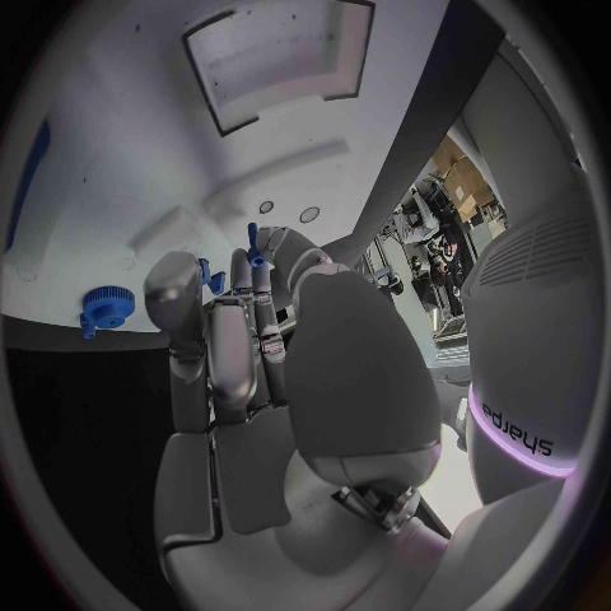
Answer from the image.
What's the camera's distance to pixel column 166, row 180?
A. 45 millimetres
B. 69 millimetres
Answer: B
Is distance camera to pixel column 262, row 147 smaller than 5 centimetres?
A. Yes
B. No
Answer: B
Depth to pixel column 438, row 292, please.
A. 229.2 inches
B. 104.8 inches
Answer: B
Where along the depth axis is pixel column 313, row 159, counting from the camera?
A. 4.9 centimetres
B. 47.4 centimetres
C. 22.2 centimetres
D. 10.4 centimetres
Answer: D
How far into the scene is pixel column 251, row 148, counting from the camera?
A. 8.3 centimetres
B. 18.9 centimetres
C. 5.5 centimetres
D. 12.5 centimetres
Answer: A
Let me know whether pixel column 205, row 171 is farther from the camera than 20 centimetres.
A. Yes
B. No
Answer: B
